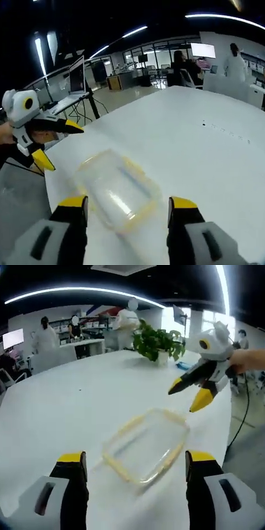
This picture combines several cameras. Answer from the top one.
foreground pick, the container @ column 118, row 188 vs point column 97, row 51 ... The container @ column 118, row 188
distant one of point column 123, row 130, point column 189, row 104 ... Point column 189, row 104
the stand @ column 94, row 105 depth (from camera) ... 862 millimeters
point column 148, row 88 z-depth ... 4180 millimeters
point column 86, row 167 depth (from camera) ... 335 millimeters
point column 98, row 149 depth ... 401 millimeters
